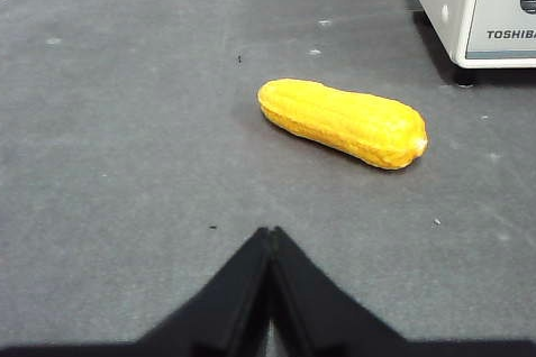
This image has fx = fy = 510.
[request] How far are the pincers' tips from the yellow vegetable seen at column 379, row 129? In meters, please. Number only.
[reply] 0.219
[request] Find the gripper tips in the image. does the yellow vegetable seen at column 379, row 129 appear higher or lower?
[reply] higher
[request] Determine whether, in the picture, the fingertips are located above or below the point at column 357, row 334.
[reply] above
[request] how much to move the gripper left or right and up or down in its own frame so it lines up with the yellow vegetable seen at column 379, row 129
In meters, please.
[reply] right 0.070 / down 0.037
